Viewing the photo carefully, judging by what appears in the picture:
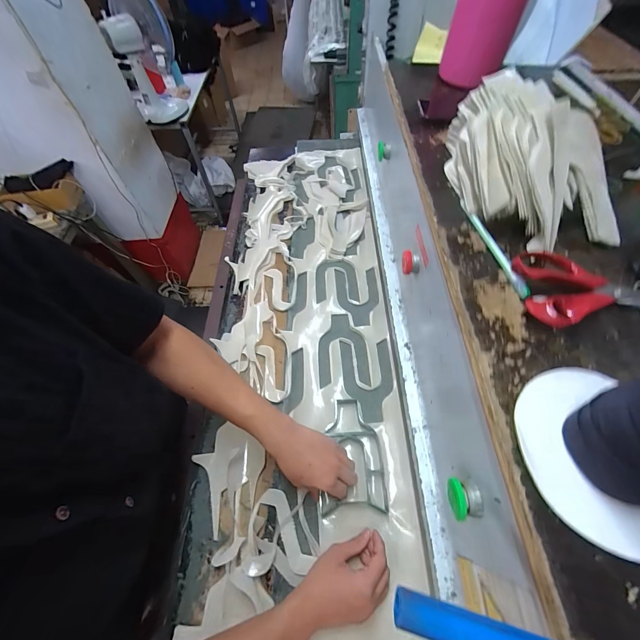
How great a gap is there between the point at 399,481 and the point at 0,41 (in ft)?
6.04

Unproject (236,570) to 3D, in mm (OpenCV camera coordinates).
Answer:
(-122, 371, 441)

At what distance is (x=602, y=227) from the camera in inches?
13.56

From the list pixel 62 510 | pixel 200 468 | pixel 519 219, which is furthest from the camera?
pixel 200 468

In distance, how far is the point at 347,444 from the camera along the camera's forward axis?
1.739ft

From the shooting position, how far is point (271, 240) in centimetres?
81.4

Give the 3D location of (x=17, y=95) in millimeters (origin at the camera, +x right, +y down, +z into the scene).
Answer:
(-1160, -866, 1166)

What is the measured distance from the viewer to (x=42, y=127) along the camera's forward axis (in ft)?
4.17

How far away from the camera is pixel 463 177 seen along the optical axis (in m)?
0.39

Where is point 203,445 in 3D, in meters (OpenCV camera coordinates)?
(-0.210, 0.228, 0.542)

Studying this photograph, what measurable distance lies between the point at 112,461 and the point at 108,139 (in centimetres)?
178.8

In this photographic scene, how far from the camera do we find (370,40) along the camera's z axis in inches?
36.06

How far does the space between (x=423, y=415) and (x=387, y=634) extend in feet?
0.96

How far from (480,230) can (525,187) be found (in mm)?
64

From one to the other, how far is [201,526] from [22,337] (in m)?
0.41

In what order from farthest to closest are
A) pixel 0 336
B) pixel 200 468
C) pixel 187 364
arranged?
pixel 200 468, pixel 187 364, pixel 0 336

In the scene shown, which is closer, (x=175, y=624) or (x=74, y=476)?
(x=74, y=476)

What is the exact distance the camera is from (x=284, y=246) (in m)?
0.79

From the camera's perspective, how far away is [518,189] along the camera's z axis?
1.112 feet

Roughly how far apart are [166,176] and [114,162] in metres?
0.48

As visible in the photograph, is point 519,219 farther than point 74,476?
Yes

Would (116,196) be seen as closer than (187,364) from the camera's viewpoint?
No

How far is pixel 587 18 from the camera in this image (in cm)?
63.8
